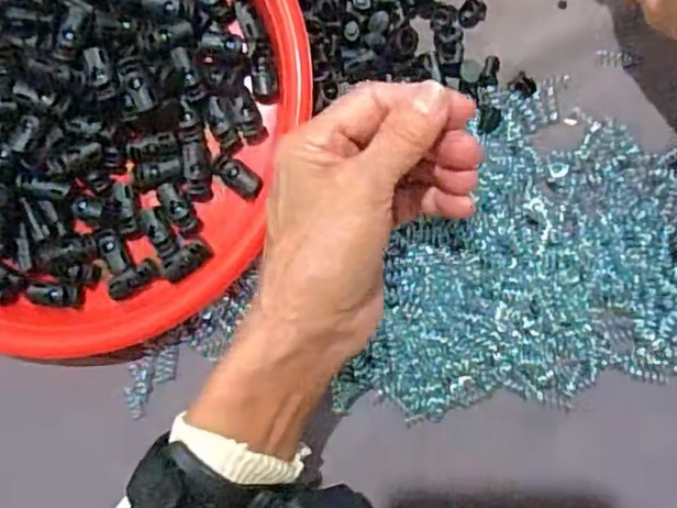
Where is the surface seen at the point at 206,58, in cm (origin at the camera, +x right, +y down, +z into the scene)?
(-6.7, -10.0, 34.4)

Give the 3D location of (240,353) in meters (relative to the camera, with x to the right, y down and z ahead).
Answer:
(-0.037, 0.038, 0.260)

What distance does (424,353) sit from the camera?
339 mm

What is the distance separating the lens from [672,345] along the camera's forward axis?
1.105 ft

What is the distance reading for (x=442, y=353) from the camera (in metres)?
0.337

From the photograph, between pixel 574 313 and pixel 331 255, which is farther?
pixel 574 313

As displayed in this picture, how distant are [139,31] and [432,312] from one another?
0.202m

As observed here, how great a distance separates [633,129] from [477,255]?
0.337 feet

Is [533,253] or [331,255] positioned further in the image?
[533,253]

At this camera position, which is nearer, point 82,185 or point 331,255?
point 331,255

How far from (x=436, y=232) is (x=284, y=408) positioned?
12.5cm

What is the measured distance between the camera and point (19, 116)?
34.0cm

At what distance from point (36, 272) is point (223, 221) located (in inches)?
4.01

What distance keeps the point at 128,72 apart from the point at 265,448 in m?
0.195

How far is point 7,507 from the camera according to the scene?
551 mm

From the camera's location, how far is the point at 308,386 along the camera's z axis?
0.891 ft

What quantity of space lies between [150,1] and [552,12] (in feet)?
0.676

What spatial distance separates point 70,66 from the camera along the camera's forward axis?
0.336 m

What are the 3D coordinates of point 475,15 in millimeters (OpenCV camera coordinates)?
(71, -123, 348)

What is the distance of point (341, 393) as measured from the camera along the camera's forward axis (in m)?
0.347

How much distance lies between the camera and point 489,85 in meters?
0.341
